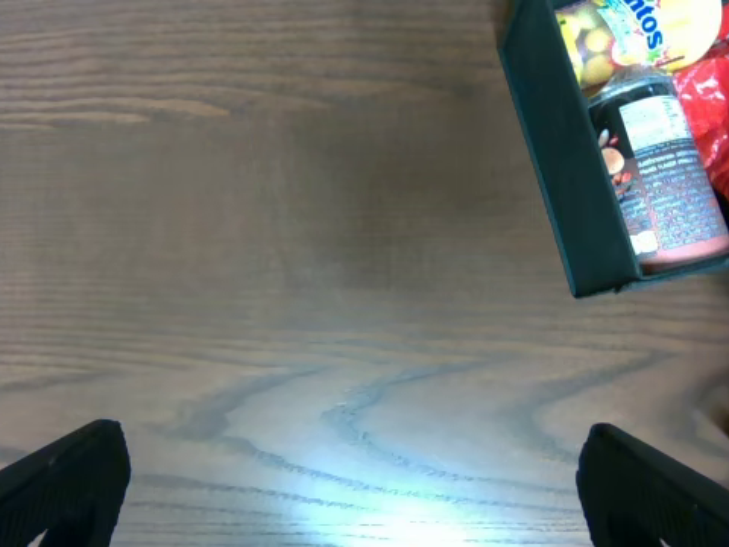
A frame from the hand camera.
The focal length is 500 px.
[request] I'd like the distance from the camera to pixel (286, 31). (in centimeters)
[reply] 35.6 centimeters or so.
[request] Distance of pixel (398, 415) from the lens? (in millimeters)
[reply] Its depth is about 315 millimeters.
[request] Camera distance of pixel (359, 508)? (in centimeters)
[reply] Estimated at 30.9 centimeters.
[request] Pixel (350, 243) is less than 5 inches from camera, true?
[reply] No
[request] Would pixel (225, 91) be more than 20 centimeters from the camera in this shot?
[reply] Yes
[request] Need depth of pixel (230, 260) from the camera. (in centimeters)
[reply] The camera is 33.4 centimeters from pixel (230, 260).
